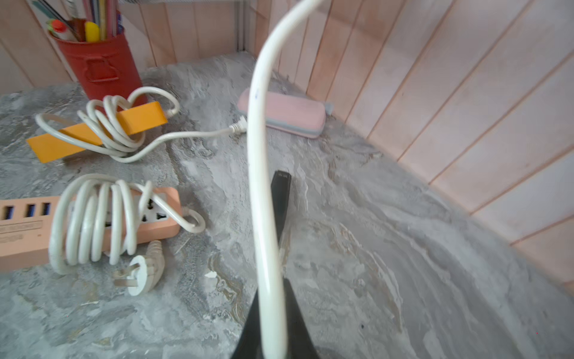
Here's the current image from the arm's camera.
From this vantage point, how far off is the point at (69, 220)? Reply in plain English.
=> The point at (69, 220) has a depth from the camera of 18cm.
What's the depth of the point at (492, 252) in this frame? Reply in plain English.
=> The depth of the point at (492, 252) is 29cm.
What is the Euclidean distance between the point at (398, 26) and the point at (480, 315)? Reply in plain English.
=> The distance from the point at (398, 26) to the point at (480, 315) is 41cm.
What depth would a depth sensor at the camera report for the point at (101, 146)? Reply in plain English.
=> The depth of the point at (101, 146) is 28cm.
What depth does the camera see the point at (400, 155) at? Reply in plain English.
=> From the lens, the point at (400, 155) is about 42cm away.
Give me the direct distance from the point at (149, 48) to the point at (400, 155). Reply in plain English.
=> The point at (149, 48) and the point at (400, 155) are 65cm apart.
